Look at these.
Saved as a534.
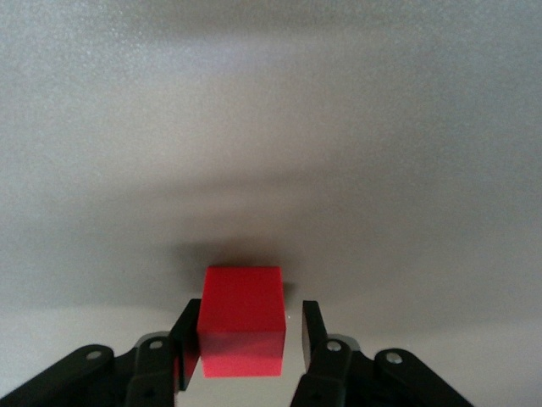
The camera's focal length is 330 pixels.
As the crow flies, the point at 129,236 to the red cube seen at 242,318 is 2.3in.
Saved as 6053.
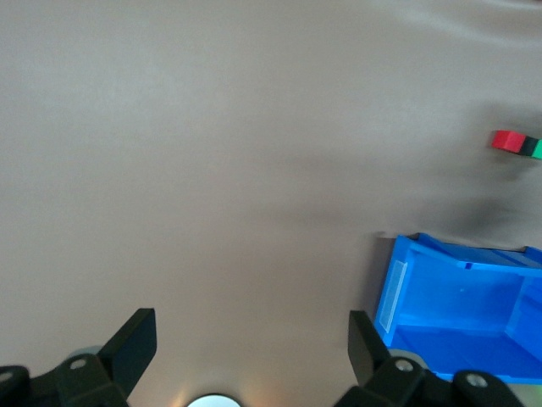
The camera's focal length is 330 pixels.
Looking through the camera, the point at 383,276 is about 28.2in away.
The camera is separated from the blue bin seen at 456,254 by 23.9in.
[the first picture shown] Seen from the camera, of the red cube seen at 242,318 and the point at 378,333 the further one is the point at 378,333.
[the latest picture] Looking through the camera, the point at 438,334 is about 29.2in away.
